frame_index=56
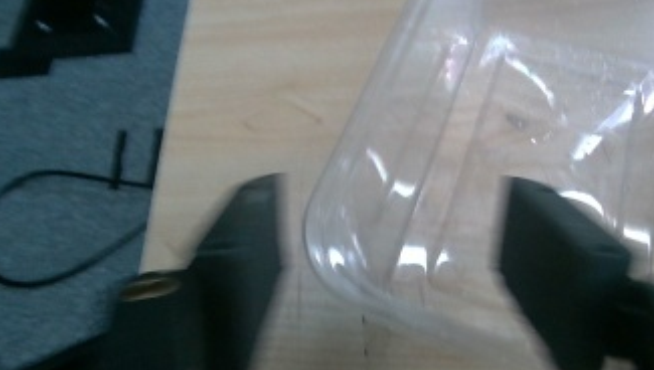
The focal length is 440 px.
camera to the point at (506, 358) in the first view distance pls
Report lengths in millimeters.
132 millimetres
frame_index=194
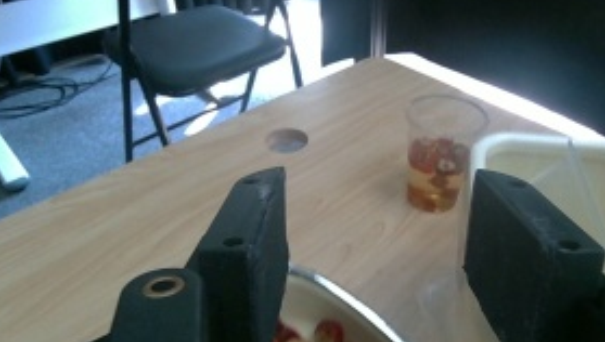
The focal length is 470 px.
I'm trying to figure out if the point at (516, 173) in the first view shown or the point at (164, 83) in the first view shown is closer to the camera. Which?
The point at (516, 173) in the first view shown
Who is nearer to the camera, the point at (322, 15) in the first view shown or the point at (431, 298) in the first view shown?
The point at (431, 298) in the first view shown
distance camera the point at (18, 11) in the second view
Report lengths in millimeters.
1638 millimetres
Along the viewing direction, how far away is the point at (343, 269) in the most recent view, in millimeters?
392 millimetres
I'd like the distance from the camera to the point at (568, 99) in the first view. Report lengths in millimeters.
177 millimetres
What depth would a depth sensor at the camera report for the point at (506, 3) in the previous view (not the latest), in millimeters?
207 millimetres
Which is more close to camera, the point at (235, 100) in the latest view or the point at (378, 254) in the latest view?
The point at (378, 254) in the latest view
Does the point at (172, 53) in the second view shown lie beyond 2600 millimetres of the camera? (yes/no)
No
